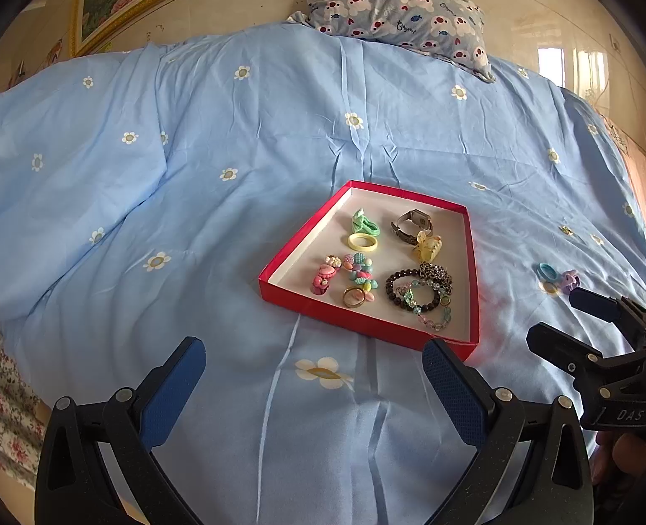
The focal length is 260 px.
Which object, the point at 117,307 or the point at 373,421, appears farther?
the point at 117,307

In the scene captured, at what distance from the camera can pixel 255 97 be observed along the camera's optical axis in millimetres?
544

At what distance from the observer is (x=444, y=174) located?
0.52m

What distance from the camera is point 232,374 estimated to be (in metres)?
0.17

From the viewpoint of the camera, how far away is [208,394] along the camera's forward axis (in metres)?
0.15

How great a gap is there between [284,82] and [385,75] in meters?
0.26

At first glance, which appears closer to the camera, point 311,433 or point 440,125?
point 311,433

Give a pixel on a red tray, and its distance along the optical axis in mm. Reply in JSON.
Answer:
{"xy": [360, 319], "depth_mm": 213}

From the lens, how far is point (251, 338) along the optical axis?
213 millimetres

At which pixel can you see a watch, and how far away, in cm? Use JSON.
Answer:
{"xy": [412, 225], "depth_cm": 37.2}

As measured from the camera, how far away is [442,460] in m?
0.12

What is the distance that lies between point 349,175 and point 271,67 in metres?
0.36

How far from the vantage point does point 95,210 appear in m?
0.39

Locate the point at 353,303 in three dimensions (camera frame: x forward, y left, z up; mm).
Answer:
(247, -30, -39)

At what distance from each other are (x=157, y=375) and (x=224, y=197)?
18.85 inches

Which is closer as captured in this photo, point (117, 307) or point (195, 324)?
point (195, 324)

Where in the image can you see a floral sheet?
(9, 404)

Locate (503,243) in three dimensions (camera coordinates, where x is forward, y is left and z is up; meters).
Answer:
(0.329, -0.280, 0.030)

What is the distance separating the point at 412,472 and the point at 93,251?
610mm

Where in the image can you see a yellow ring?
(362, 242)

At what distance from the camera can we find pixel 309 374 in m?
0.17
